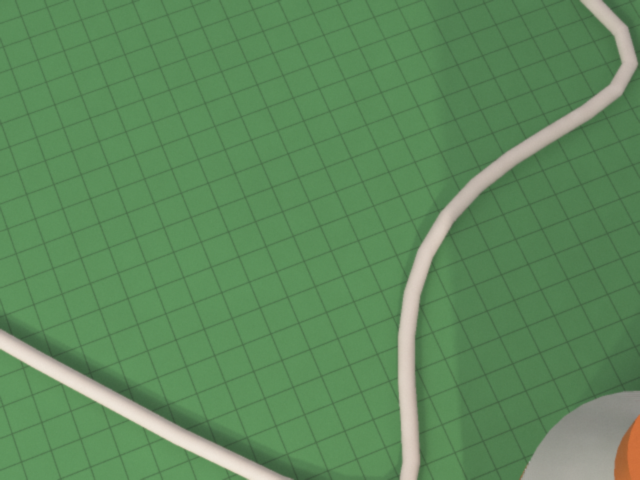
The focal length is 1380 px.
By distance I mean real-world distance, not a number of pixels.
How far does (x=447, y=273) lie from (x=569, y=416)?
5.52 inches

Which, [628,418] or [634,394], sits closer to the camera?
[628,418]

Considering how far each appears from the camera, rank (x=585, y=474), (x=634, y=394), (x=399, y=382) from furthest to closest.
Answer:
(x=399, y=382) > (x=634, y=394) > (x=585, y=474)

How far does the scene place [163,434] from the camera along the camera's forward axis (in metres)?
0.418

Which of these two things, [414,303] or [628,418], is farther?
[414,303]

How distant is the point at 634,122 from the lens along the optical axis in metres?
0.463

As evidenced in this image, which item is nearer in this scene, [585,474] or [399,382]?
[585,474]

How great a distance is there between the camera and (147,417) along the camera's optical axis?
41.9cm

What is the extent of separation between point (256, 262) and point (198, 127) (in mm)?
53

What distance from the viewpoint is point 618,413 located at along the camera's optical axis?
29.1cm

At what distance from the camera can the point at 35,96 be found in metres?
0.468

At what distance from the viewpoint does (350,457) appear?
419 mm

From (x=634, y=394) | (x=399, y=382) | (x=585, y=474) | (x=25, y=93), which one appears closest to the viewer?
(x=585, y=474)

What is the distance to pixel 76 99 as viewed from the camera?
1.535 feet

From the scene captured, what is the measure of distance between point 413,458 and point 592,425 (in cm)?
12.7

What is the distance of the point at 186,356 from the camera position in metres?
0.432

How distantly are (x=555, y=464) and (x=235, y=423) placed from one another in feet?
0.495

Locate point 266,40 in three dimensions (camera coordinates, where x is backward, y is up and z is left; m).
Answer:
(-0.476, 0.069, 0.019)

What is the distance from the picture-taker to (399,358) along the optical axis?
0.427 m

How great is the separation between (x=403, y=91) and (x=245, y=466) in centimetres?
14.0

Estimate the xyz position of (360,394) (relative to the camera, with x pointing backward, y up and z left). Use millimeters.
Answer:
(-427, -48, -13)

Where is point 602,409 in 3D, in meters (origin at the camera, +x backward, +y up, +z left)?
(-0.298, -0.037, -0.061)

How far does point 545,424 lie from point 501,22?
144 millimetres
